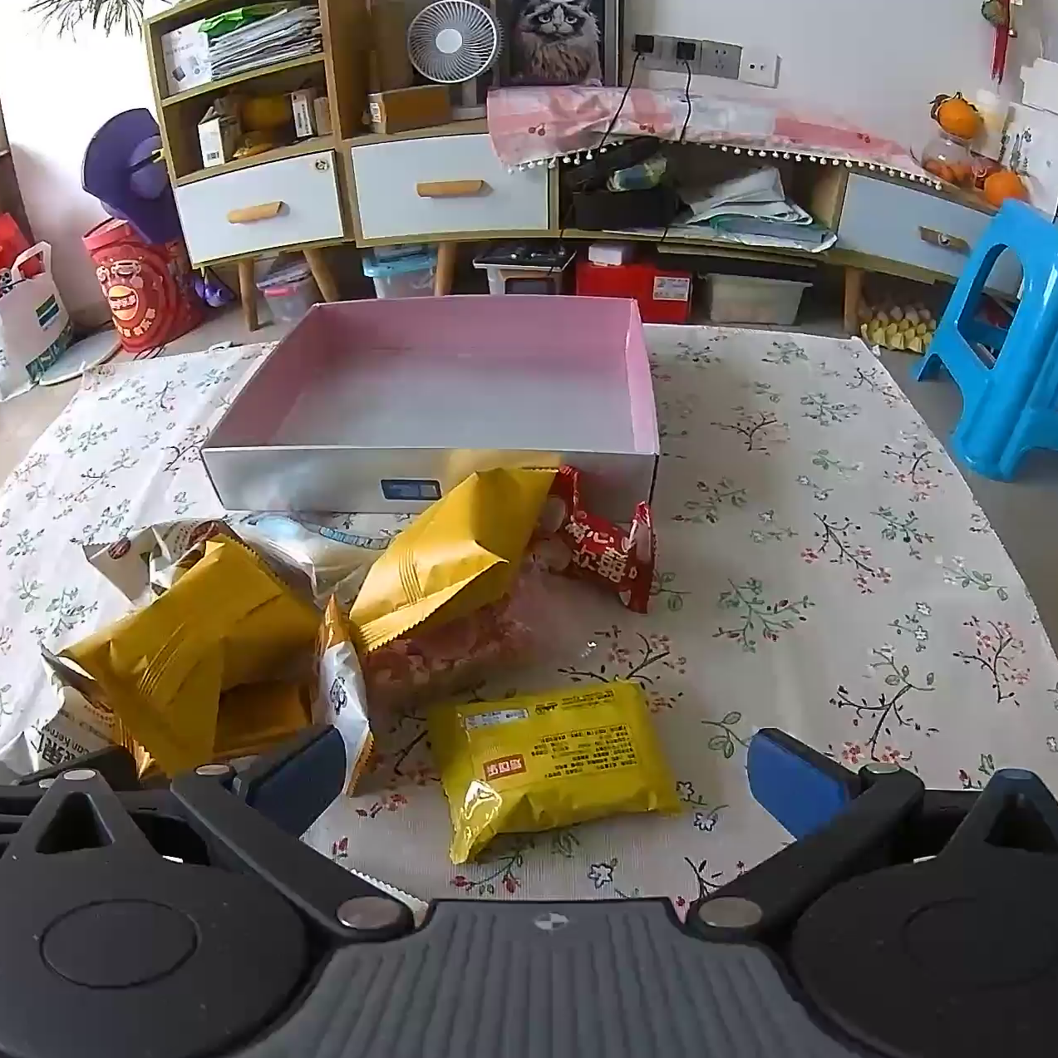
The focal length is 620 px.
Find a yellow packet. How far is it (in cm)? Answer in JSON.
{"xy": [530, 764], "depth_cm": 21.3}
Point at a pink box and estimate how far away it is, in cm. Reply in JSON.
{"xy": [377, 403], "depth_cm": 40.6}
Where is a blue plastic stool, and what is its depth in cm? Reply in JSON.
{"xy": [1015, 396], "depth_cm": 77.0}
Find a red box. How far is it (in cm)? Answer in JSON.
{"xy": [664, 294], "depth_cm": 110.7}
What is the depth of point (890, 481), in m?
0.358
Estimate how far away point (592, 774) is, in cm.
21.2
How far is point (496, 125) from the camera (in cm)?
85.8
